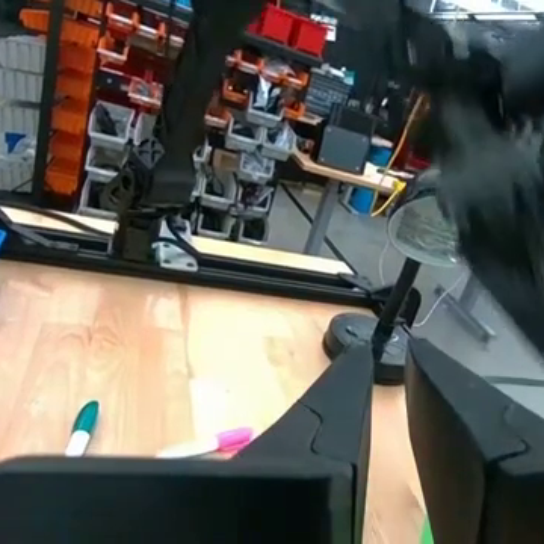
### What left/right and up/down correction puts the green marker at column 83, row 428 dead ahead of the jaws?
Left: 20.9cm and down: 19.1cm

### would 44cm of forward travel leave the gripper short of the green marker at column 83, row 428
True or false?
False

